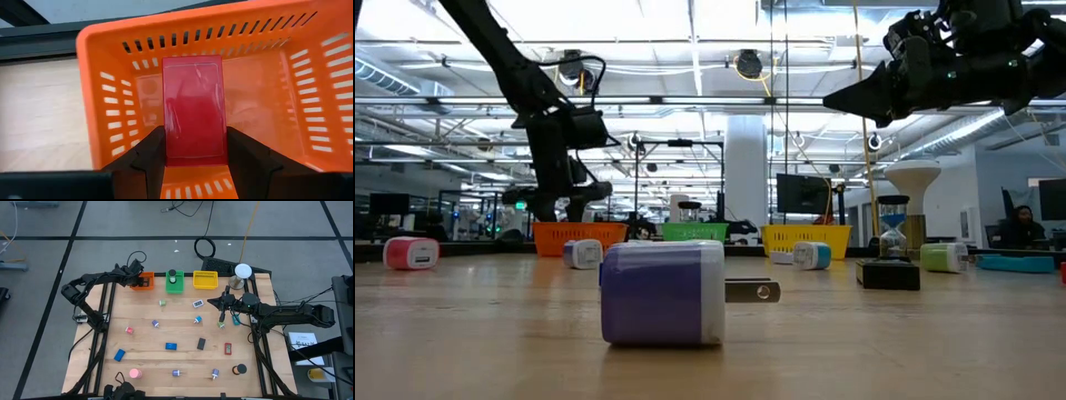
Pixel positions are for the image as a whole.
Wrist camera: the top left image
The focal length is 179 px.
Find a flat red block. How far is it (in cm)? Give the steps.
Location: (193, 110)
Endpoints: (192, 56), (196, 165)
Size in the image = √((196 - 192)² + (165 - 56)²) = 109 px
Actual size ≈ 5.7 cm
Depth = focal length × actual size / size in the image = 179 × 5.7 / 109 = 9.4 cm
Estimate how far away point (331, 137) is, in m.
0.12
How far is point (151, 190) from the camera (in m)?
0.07
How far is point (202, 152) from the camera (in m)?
0.09
